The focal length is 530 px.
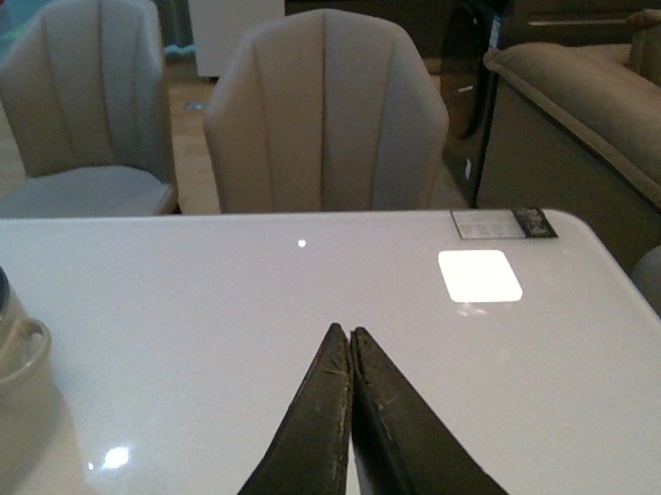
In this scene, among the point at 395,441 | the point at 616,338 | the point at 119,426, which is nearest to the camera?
the point at 395,441

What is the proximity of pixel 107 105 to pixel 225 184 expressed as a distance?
1.905 ft

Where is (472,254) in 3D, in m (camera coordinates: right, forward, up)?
(0.193, 0.738, -0.009)

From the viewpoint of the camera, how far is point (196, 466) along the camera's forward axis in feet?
1.512

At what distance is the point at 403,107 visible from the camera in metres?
1.008

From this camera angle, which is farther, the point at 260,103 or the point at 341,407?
the point at 260,103

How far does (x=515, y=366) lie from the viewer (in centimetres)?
57.8

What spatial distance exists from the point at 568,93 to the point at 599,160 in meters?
0.221

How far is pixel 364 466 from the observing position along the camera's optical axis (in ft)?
0.279

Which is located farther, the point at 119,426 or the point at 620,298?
the point at 620,298

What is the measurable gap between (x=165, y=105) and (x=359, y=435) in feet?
4.506

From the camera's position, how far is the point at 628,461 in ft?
1.616

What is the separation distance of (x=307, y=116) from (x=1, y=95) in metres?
0.847

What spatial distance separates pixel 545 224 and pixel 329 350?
773 mm

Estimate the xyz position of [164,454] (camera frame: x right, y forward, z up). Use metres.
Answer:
(-0.147, 0.469, -0.184)

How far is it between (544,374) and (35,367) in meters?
0.481

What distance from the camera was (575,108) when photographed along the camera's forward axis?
52.78 inches

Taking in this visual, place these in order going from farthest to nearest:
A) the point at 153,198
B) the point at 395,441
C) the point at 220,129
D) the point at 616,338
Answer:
the point at 153,198 → the point at 220,129 → the point at 616,338 → the point at 395,441

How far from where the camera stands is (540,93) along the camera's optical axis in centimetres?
148.5

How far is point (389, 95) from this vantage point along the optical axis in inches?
40.10

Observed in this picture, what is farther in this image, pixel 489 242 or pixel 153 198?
pixel 153 198

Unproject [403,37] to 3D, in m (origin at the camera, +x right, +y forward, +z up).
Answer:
(0.137, 0.995, 0.398)

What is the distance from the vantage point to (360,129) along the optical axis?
1.064 m
